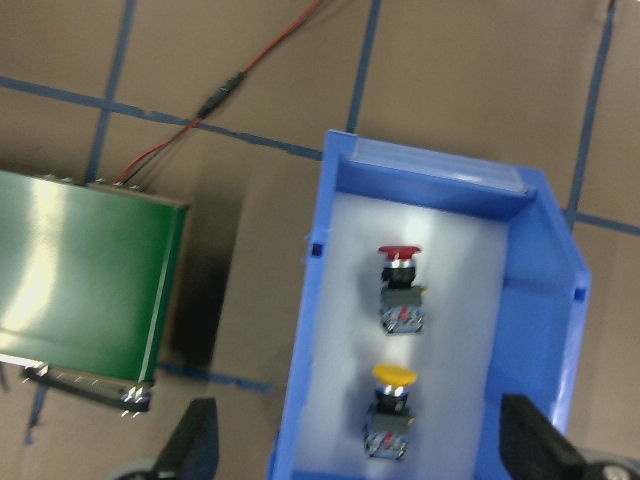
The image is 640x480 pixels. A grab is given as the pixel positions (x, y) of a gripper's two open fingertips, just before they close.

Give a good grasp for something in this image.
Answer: [[367, 289], [430, 290]]

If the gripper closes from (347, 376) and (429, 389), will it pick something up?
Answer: Yes

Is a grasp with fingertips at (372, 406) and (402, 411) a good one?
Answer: No

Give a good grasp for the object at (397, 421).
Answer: [[355, 404], [419, 413]]

